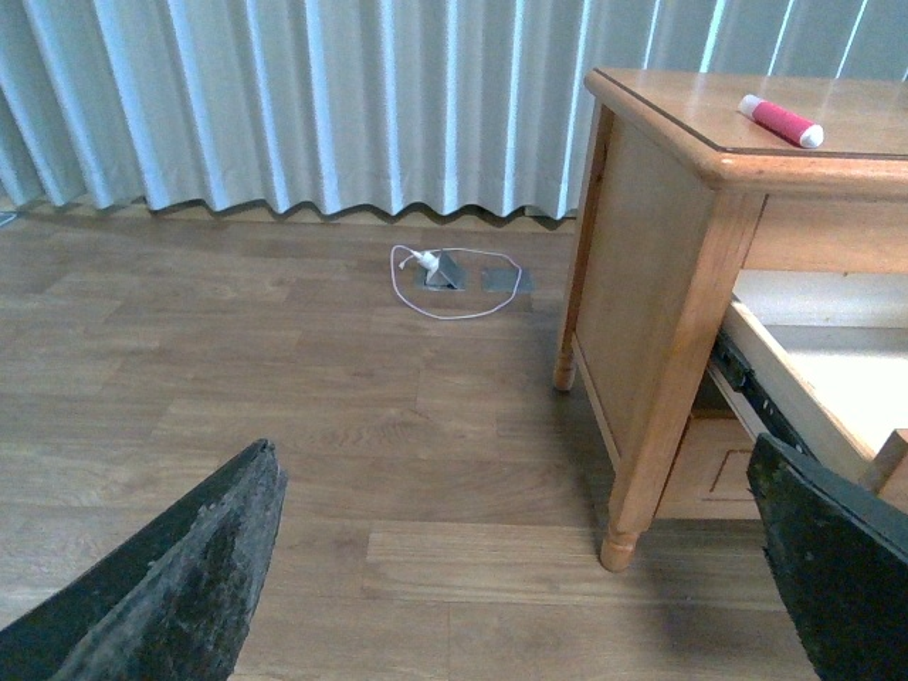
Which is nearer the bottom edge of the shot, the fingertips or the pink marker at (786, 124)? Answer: The fingertips are nearer the bottom of the shot than the pink marker at (786, 124).
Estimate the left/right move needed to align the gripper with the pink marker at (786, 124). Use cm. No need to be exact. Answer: The sideways correction needed to align the end effector with the pink marker at (786, 124) is 24 centimetres to the right.
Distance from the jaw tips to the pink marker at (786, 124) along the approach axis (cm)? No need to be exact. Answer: Projected onto the approach axis, the distance from the fingertips to the pink marker at (786, 124) comes to 36 centimetres.
